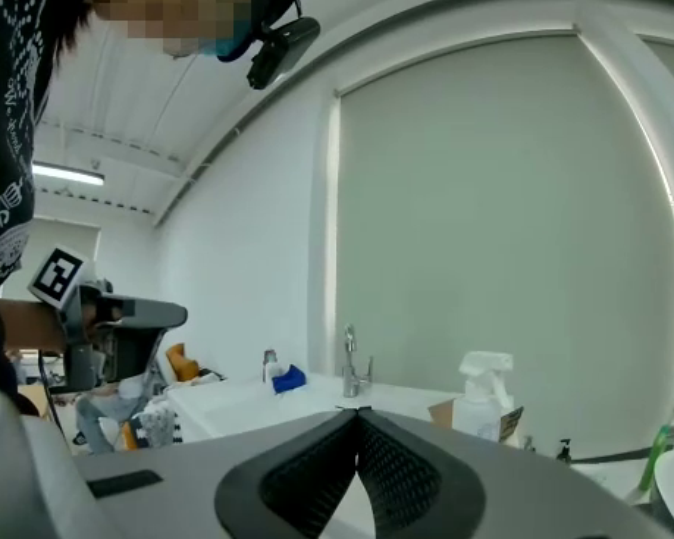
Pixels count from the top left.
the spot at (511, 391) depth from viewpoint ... 56.8 cm.
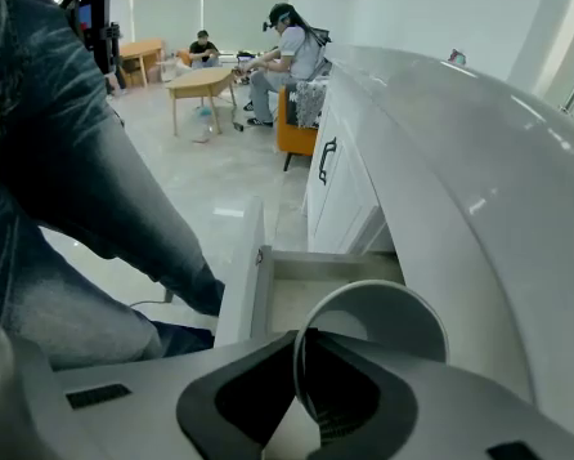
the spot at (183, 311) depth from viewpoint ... 71.0 cm.
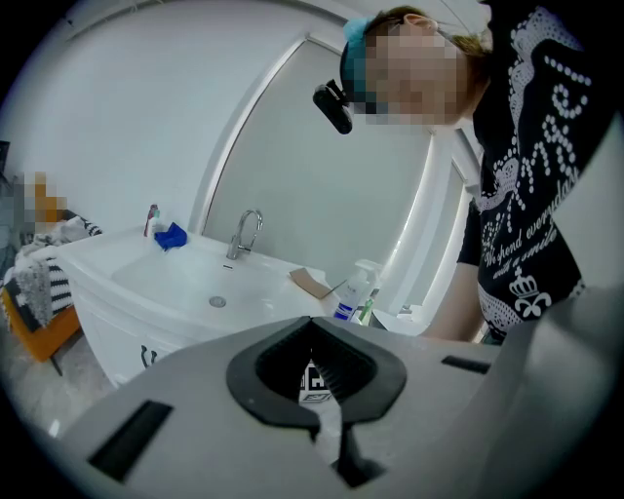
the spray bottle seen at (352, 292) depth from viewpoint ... 44.3 cm.
